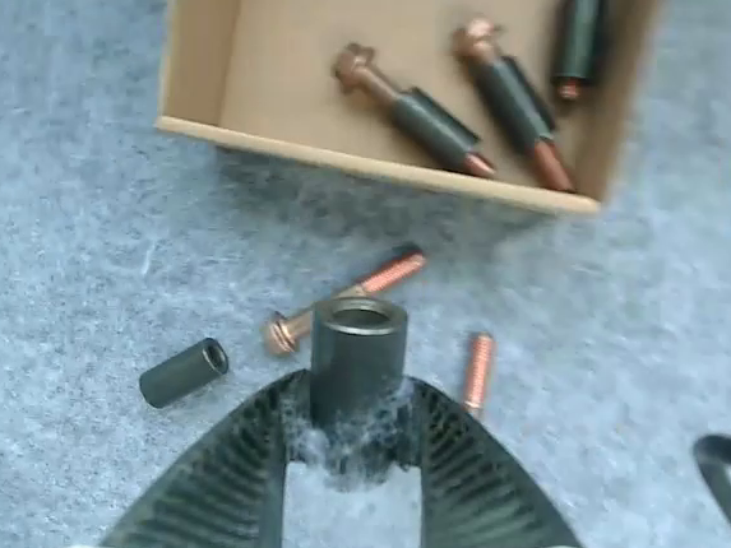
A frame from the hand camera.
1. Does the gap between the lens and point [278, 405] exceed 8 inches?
no
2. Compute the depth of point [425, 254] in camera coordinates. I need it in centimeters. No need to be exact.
The camera is 24 centimeters from point [425, 254].
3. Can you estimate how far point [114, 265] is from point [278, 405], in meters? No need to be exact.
That's roughly 0.18 meters.
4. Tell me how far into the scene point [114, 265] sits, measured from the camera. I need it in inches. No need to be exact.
Roughly 10 inches from the viewpoint.
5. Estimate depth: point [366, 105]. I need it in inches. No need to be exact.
Somewhere near 9 inches.
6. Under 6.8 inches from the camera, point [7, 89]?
no
